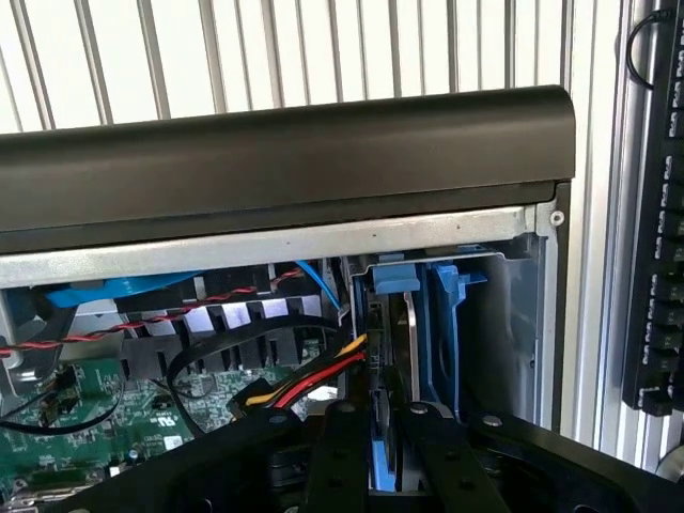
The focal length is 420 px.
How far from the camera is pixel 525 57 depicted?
0.287 metres

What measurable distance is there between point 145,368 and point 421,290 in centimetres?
15.3

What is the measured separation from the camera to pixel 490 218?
5.43 inches

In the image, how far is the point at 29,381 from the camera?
6.22 inches

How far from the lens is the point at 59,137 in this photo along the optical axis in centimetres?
13.3

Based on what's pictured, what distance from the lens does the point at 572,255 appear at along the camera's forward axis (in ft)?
1.065

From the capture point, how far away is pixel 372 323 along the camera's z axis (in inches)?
6.42

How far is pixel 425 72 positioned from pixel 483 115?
0.177 meters

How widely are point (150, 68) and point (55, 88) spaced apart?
66mm

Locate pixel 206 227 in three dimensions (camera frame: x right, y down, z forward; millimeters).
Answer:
(-43, -11, 135)

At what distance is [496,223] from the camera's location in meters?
0.138

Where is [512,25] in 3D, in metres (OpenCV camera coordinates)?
(0.116, -0.161, 0.283)

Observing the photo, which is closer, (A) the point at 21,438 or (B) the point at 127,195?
(B) the point at 127,195

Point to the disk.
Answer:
(383,432)

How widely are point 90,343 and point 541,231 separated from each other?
316 millimetres

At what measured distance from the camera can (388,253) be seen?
16.1cm

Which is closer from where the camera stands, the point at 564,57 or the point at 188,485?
the point at 188,485

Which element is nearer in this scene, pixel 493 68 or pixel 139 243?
pixel 139 243
